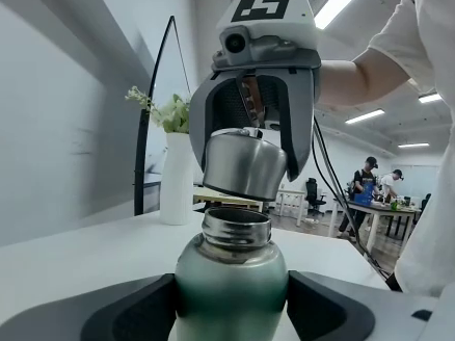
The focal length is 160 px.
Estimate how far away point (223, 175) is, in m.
0.079
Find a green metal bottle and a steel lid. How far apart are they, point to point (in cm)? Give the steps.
Green metal bottle: pixel (232, 303), depth: about 7.5 cm
Steel lid: pixel (240, 164), depth: about 7.6 cm
Difference in the image plane: about 7.4 cm
Depth difference = 7.6 - 7.5 = 0.1 cm
Straight-line distance = sqrt(difference in the image plane^2 + depth difference^2) = sqrt(7.4^2 + 0.1^2) = 7.4 cm
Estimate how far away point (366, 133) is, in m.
4.742
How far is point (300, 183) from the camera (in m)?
5.370
